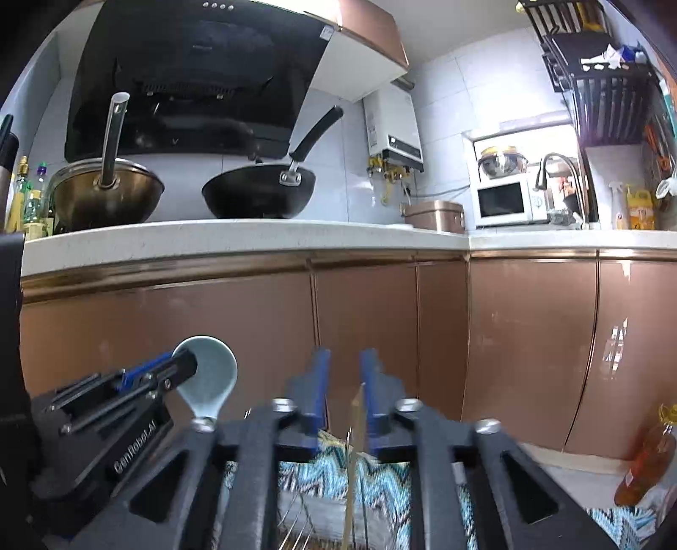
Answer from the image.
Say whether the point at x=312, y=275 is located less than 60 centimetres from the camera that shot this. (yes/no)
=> yes
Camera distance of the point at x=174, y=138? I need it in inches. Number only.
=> 25
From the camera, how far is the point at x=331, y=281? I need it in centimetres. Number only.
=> 45
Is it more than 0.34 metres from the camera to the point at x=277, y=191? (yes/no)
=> yes
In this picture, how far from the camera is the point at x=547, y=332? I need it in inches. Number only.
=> 24
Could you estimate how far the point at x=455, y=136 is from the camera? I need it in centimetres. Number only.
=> 126
